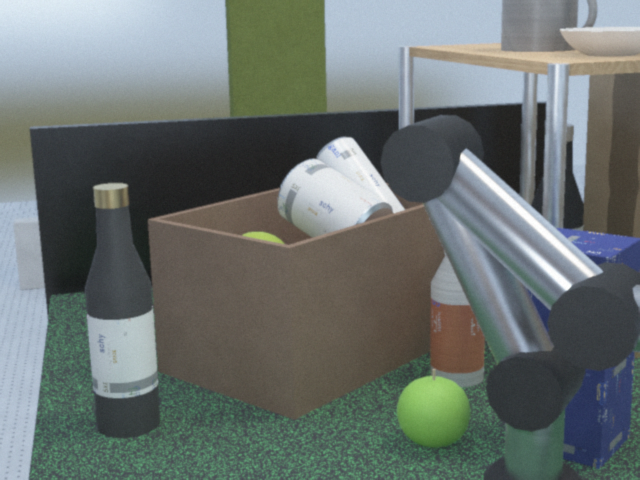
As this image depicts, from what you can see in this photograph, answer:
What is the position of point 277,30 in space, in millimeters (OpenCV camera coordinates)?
(-113, -558, 2581)

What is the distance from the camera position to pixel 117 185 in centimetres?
87.3

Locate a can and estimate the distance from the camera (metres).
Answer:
(326, 200), 1.000 metres

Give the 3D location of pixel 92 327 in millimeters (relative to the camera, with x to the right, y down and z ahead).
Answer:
(-207, 79, 880)

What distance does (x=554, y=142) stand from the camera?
0.961 m

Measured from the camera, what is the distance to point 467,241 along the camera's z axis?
2.299 feet

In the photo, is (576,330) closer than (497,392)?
Yes

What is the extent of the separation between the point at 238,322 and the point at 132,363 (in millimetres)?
119

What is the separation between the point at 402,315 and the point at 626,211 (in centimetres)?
50.2

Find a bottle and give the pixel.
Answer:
[120, 324]

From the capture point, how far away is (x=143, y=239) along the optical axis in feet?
4.586

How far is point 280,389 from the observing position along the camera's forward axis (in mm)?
932

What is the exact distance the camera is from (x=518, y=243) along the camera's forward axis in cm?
65.8

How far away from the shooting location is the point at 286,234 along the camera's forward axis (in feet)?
3.838

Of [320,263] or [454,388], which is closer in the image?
[454,388]

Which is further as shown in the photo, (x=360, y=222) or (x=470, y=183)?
(x=360, y=222)

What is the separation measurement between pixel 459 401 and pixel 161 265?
0.352 metres

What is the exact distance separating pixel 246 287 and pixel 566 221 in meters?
0.396

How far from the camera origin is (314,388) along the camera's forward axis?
94.3cm
